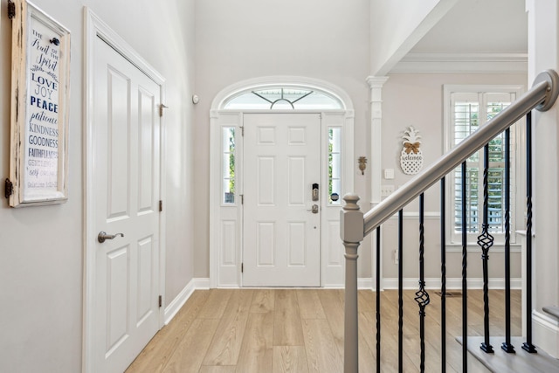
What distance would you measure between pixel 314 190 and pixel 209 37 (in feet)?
7.28

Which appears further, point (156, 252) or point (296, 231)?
point (296, 231)

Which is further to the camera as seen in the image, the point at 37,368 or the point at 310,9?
the point at 310,9

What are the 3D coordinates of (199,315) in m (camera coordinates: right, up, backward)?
(-0.75, -1.21, -3.02)

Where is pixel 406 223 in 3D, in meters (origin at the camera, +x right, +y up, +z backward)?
(1.53, -0.44, -3.87)

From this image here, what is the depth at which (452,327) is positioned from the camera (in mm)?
2762

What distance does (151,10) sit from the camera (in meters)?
2.56

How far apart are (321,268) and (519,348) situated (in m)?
2.58

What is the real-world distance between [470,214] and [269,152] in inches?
98.3

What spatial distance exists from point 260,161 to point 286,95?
0.89 meters

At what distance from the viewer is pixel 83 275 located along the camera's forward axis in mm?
1673

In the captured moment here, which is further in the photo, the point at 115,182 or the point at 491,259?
the point at 491,259

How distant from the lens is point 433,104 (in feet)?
12.8

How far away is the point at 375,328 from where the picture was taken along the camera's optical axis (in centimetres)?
273

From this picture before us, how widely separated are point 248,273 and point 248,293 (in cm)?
25

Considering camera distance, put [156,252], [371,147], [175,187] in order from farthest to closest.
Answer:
[371,147]
[175,187]
[156,252]

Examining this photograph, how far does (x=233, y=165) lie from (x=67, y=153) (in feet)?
7.88

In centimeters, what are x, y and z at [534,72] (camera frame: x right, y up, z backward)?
(105, 47, -133)

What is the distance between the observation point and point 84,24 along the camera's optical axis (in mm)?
1678

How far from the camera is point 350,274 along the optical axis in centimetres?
136

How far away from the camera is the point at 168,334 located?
264 cm

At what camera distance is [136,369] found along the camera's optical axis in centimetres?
213

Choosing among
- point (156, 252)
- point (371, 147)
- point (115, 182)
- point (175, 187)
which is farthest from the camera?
point (371, 147)
